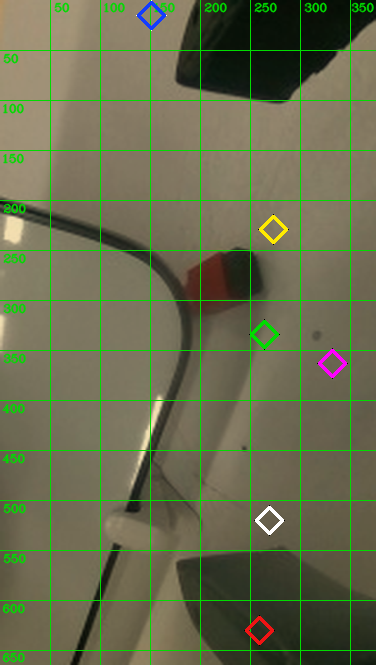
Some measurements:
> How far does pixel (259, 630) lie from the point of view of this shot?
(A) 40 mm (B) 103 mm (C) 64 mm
(C) 64 mm
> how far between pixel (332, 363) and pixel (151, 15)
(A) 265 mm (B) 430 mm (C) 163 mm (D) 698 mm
(C) 163 mm
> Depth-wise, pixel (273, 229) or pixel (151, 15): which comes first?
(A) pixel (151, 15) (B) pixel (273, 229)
(B) pixel (273, 229)
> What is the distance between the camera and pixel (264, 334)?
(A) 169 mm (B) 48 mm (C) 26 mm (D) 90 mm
(A) 169 mm
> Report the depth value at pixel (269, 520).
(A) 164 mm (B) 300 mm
(A) 164 mm
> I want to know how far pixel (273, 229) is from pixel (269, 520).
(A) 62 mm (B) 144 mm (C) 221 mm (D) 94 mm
(D) 94 mm
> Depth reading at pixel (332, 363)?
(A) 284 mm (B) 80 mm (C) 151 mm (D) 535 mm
(C) 151 mm
